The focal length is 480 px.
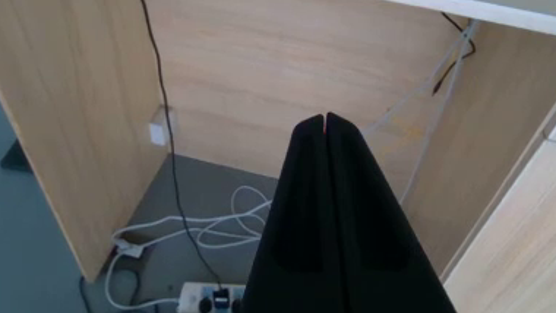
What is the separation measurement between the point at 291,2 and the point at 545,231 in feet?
2.270

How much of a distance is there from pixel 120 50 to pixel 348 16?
0.511m

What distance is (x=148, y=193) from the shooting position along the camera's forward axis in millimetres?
1445

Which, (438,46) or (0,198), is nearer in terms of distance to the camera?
(438,46)

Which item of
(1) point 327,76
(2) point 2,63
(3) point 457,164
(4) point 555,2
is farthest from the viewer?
(1) point 327,76

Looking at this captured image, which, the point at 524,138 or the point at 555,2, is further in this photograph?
the point at 524,138

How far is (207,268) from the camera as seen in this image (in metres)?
1.318

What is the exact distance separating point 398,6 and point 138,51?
0.618 m

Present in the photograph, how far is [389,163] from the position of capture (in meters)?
1.356

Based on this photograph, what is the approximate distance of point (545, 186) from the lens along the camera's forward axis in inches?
23.56

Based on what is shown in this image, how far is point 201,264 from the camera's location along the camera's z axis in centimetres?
132.3

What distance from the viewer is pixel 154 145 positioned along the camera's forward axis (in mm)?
1402

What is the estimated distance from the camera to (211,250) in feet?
4.421

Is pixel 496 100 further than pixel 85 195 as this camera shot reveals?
No

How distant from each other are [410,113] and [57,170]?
0.818 meters

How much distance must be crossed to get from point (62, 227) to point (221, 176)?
548 millimetres

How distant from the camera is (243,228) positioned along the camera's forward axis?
139.3 cm

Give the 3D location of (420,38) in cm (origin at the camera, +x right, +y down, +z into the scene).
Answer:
(32.0, -25.9, 105.4)

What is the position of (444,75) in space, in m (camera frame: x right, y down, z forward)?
(0.380, -0.183, 1.078)

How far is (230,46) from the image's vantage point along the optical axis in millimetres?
1191

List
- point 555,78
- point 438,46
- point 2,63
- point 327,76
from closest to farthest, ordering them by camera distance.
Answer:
point 555,78 < point 2,63 < point 438,46 < point 327,76

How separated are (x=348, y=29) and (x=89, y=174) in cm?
66.3

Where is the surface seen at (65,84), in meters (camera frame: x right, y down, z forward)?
(-0.386, -0.132, 0.892)
